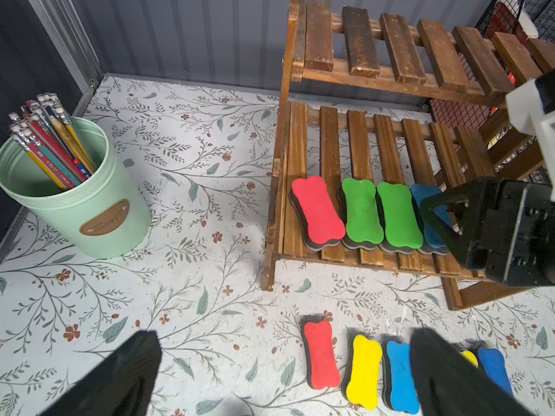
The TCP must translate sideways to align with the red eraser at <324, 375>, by 5 cm right.
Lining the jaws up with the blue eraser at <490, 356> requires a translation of 28 cm right and 26 cm down.
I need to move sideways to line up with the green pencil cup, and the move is 21 cm left.
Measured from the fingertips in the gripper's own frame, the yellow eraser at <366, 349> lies 11 cm right, 24 cm down and 16 cm forward.
